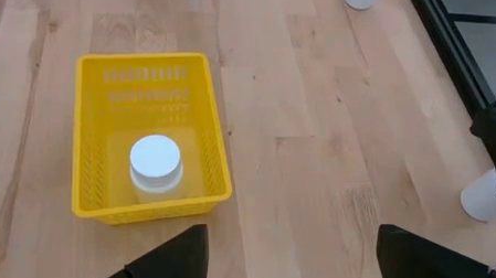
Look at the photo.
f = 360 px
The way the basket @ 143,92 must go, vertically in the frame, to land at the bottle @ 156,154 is down.
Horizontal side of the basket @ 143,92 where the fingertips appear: right
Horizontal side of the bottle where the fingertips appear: right
